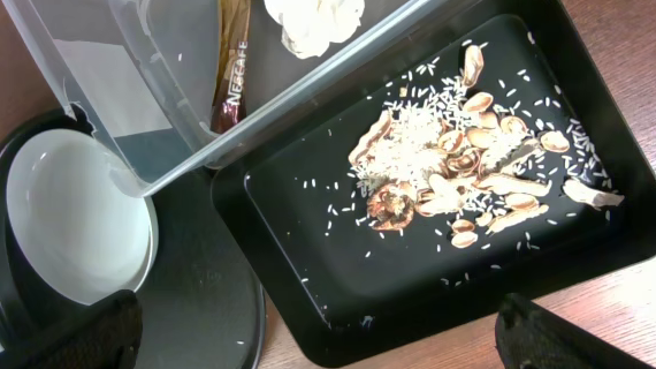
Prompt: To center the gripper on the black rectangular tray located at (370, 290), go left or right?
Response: Right, as far as I can tell.

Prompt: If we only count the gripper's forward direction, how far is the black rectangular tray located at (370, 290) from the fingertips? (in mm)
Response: Still 181 mm.

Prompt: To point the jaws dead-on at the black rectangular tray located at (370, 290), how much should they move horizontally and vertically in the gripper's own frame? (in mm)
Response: The gripper should go 45 mm right and 154 mm down.

